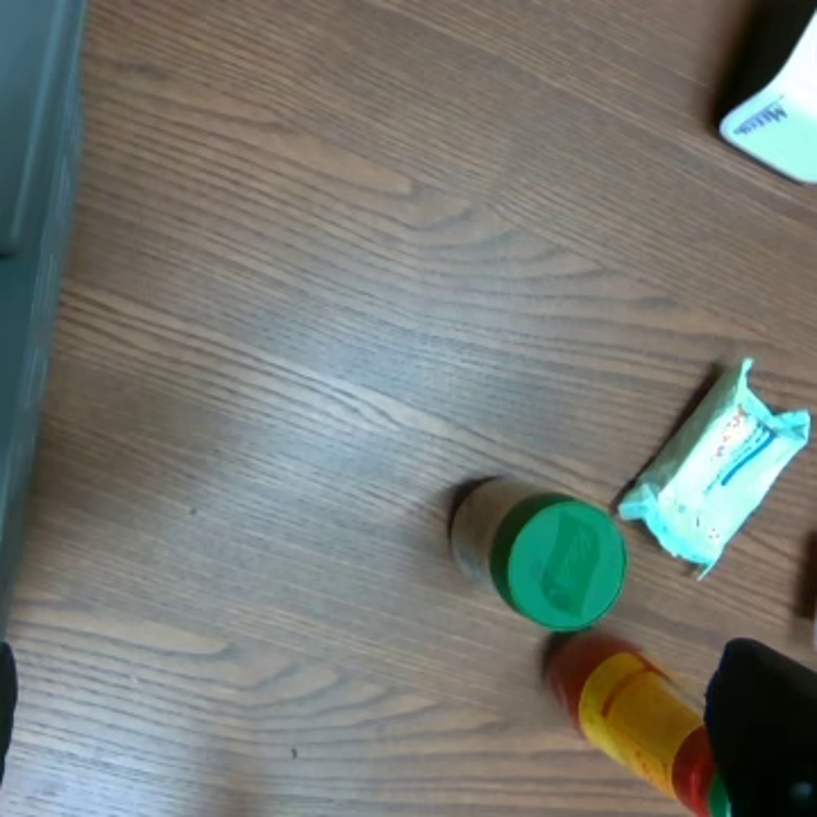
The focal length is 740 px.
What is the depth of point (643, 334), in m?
0.463
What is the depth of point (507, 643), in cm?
45.3
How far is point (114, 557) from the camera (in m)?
0.401
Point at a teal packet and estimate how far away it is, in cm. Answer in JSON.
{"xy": [702, 486], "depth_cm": 44.2}
